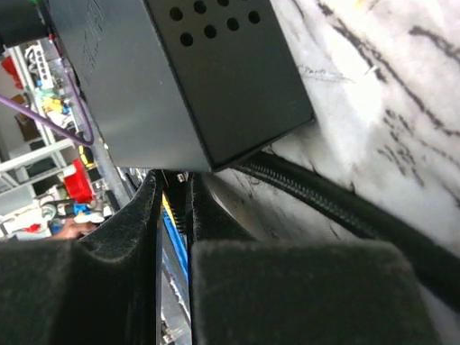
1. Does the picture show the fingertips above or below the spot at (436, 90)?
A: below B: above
A
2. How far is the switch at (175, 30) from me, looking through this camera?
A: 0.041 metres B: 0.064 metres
B
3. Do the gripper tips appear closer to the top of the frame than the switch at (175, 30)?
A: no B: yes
A
